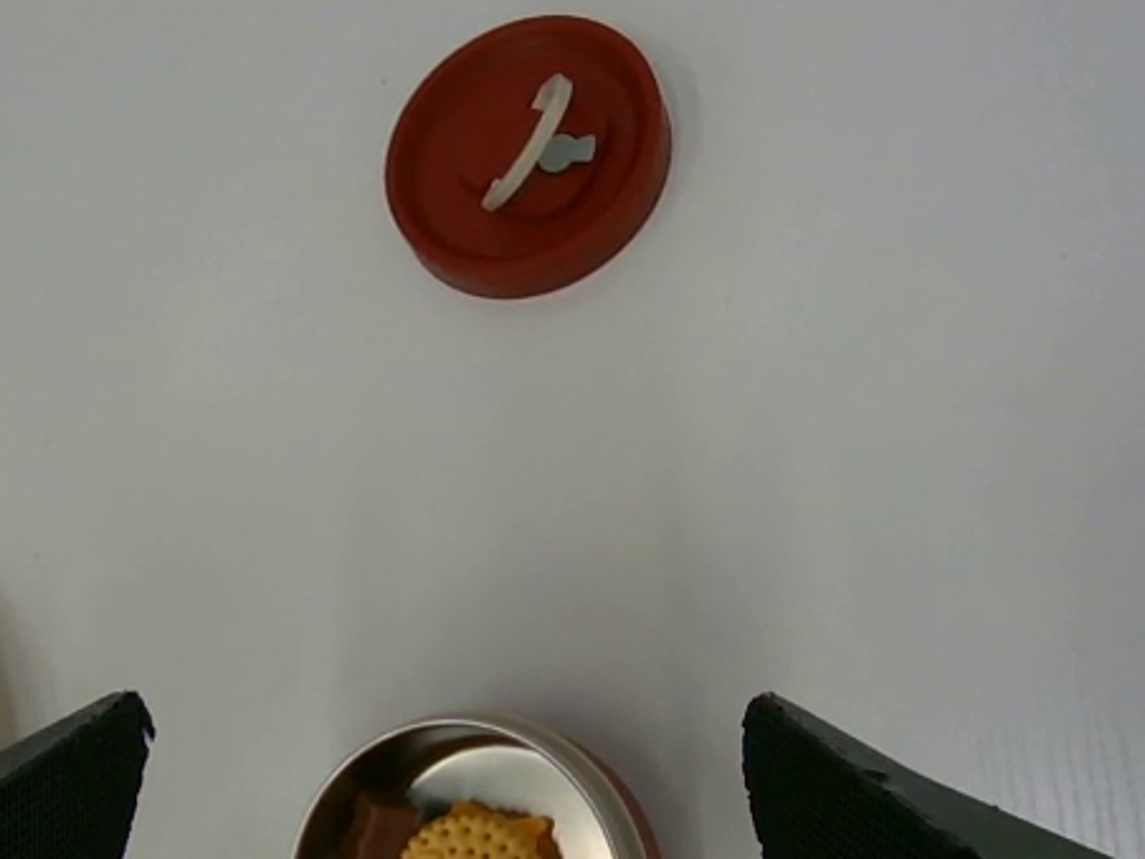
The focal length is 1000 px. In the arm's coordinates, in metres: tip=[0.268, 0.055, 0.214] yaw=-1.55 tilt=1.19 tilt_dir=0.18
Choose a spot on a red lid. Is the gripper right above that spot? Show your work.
Red lid: pixel (469, 120)
Spot straight below the gripper: (667, 794)
Offset right in the image ~ -0.058 m
Offset up in the image ~ 0.265 m
Image right, in the arm's axes = (cos(yaw), sin(yaw)) = (cos(-1.55), sin(-1.55)) = (0.021, -1.000)
Image up, in the arm's axes = (-sin(yaw), cos(yaw)) = (1.000, 0.021)
Move = offset right * image right + offset up * image up = -0.058 * (0.021, -1.000) + 0.265 * (1.000, 0.021) = (0.264, 0.064) m
Target = tip + move = (0.268, 0.055) + (0.264, 0.064) = (0.532, 0.119) m
Length of the move = sqrt(0.264**2 + 0.064**2) = 0.272 m
Lined up (within 0.02 m)? 0.272 >= 0.02, so no
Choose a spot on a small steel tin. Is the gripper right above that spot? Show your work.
Small steel tin: pixel (497, 761)
Spot straight below the gripper: (667, 794)
Offset right in the image ~ -0.055 m
Offset up in the image ~ 0.012 m
Image right, in the arm's axes = (cos(yaw), sin(yaw)) = (cos(-1.55), sin(-1.55)) = (0.021, -1.000)
Image up, in the arm's axes = (-sin(yaw), cos(yaw)) = (1.000, 0.021)
Move = offset right * image right + offset up * image up = -0.055 * (0.021, -1.000) + 0.012 * (1.000, 0.021) = (0.011, 0.055) m
Target = tip + move = (0.268, 0.055) + (0.011, 0.055) = (0.279, 0.110) m
Length of the move = sqrt(0.011**2 + 0.055**2) = 0.056 m
Lined up (within 0.02 m)? 0.056 >= 0.02, so no
